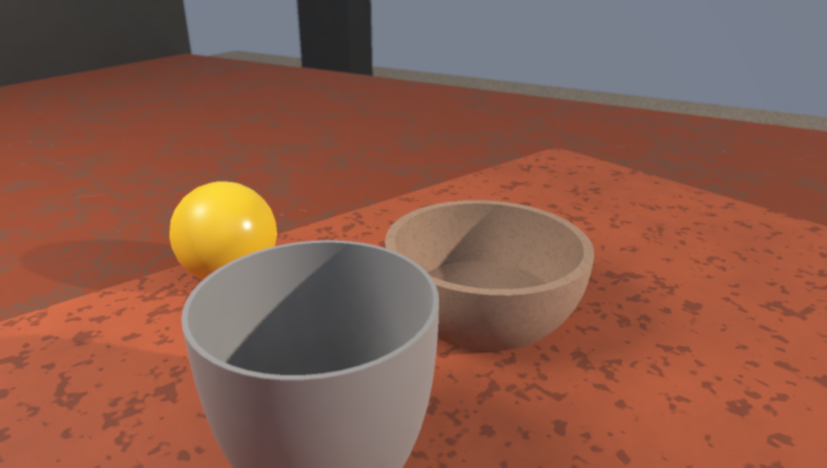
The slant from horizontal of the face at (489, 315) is 83°.
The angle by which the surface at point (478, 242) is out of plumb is 21°.
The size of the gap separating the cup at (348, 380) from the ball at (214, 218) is 0.080m.
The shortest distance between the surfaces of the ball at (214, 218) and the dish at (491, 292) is 0.066m.
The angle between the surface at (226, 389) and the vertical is 0°.
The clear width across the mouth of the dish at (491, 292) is 0.094m.
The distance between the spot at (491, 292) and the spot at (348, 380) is 0.105m.
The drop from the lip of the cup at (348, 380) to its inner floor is 0.066m.
